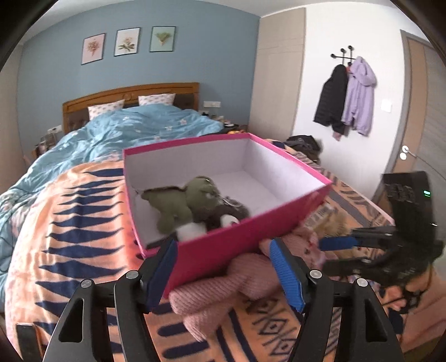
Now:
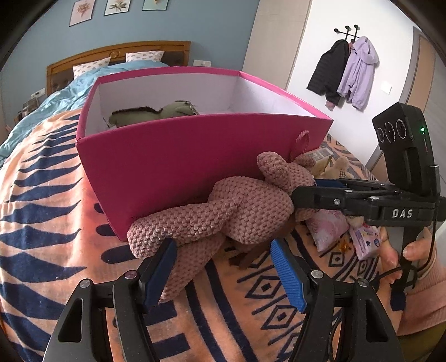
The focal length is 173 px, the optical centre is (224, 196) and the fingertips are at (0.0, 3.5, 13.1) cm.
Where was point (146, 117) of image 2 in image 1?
[174, 196]
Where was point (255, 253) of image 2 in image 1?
[264, 301]
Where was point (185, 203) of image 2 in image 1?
[212, 275]
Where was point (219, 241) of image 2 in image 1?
[237, 297]
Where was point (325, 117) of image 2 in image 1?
[327, 181]
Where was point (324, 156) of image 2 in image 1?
[324, 214]
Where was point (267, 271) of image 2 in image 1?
[274, 315]
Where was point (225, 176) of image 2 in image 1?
[239, 253]
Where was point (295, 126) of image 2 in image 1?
[300, 203]
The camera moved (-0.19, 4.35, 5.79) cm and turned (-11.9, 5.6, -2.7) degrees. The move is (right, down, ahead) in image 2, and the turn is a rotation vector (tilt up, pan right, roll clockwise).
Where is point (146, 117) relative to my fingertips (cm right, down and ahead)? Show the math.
In image 1: (174, 196)
Lens distortion: too large to triangulate
Depth by eye: about 18.7 cm
Right of the camera: about -10.0 cm
Down from the camera: about -10.2 cm
Offset = (right, down, depth) - fingertips = (-10.0, -10.2, 18.7) - (0.0, 3.5, 13.1) = (-10.0, -13.7, 5.6) cm
If I closed now, would that point be between the fingertips? no
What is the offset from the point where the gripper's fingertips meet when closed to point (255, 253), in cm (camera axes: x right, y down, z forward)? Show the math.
In image 1: (264, 301)
Lens distortion: too large to triangulate
Depth by eye: about 14.9 cm
Right of the camera: about 2.8 cm
Down from the camera: about 5.1 cm
Offset = (right, down, depth) - fingertips = (2.8, 5.1, 14.9) - (0.0, 3.5, 13.1) = (2.8, 1.6, 1.8) cm
If I closed now, would that point be between the fingertips? no
